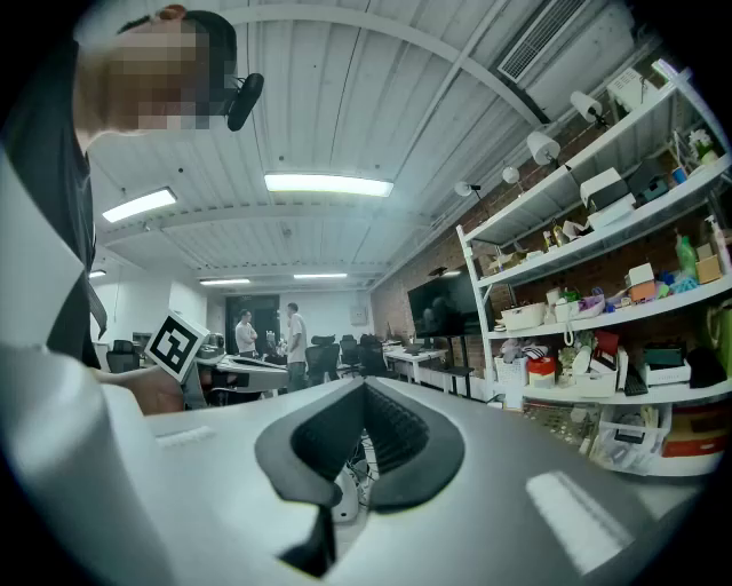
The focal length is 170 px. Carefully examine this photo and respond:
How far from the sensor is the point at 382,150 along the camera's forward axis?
4.809ft

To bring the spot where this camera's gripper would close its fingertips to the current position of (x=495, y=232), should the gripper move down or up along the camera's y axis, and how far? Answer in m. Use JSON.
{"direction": "up", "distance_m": 0.585}

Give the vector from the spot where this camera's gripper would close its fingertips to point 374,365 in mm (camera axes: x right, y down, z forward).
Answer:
(170, 1226, 2795)

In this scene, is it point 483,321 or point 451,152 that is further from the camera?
point 451,152

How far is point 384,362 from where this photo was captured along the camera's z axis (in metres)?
3.019

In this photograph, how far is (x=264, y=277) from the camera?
13.726 feet

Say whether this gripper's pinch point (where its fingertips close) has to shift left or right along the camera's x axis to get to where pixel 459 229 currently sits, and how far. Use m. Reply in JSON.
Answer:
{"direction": "right", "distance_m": 0.872}

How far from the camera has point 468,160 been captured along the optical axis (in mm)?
1563

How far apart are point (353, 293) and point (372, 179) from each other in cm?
420.4

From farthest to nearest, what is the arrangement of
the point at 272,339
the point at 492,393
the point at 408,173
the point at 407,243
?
the point at 407,243
the point at 272,339
the point at 408,173
the point at 492,393

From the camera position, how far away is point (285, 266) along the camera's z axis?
12.680 ft

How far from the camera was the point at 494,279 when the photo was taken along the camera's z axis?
1119 mm

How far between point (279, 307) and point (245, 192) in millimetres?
3681

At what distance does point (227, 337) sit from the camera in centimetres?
411.1

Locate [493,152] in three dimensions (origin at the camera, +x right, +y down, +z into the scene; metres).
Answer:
(1.498, -1.641, 1.397)

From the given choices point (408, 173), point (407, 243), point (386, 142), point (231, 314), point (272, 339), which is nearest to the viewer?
point (386, 142)

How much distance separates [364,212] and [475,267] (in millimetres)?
1647

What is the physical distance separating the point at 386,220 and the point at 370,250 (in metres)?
1.373

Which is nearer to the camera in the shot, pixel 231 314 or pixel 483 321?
pixel 483 321

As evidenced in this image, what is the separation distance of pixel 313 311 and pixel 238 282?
2.318m

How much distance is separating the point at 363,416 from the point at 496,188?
2.436 metres

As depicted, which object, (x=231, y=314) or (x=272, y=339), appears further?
(x=231, y=314)

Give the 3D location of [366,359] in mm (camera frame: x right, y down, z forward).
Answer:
(22, 1172, 2907)

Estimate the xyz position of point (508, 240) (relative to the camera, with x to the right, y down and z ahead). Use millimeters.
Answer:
(1487, -543, 1451)

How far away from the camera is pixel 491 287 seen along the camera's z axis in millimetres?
1348

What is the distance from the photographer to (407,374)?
338.1 cm

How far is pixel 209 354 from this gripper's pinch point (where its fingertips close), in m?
0.229
